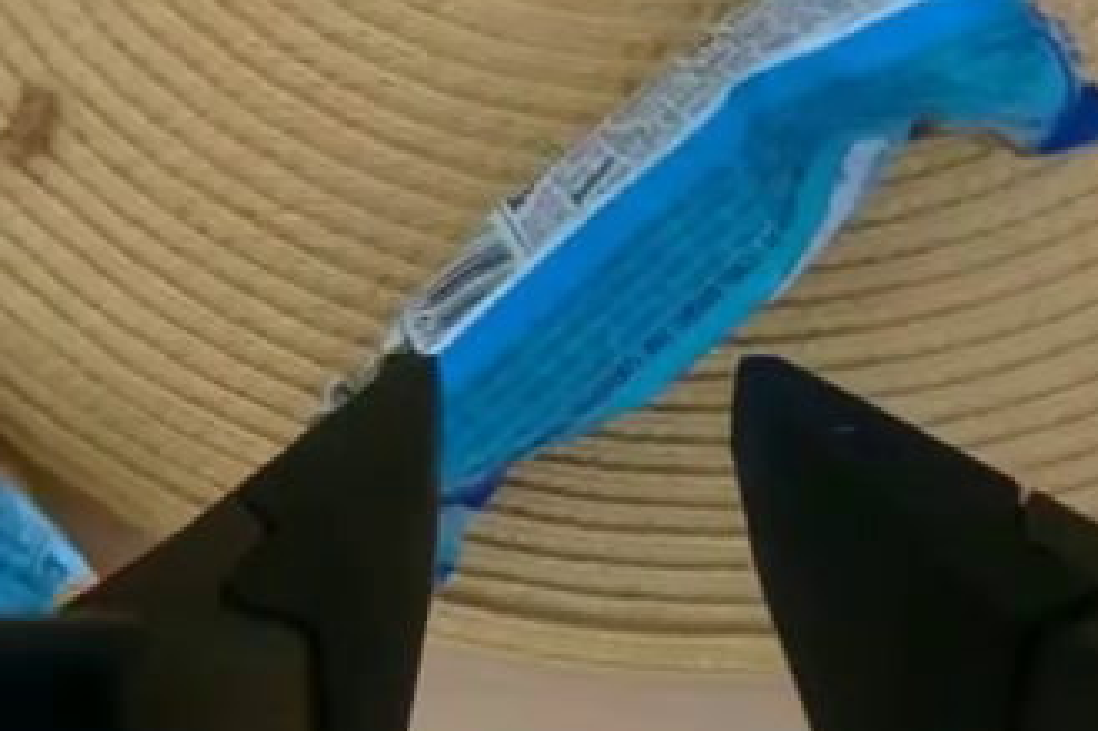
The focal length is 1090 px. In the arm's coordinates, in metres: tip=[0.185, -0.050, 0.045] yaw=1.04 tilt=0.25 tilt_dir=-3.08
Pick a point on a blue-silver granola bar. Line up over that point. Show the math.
Blue-silver granola bar: pixel (752, 225)
Going straight down, the gripper lands at: (602, 328)
Gap right in the picture ≈ 0.018 m
Gap up in the picture ≈ 0.014 m
Picture right, in the arm's axes = (cos(yaw), sin(yaw)) = (cos(1.04), sin(1.04)) = (0.506, 0.862)
Picture up, in the arm's axes = (-sin(yaw), cos(yaw)) = (-0.862, 0.506)
Move = gap right × picture right + gap up × picture up = 0.018 × (0.506, 0.862) + 0.014 × (-0.862, 0.506) = (-0.003, 0.023) m
New position = tip + move = (0.185, -0.050) + (-0.003, 0.023) = (0.182, -0.027) m
Distance to move = √((-0.003)² + 0.023²) = 0.023 m
Lined up before the move (within 0.02 m)? 0.023 ≥ 0.02, so no
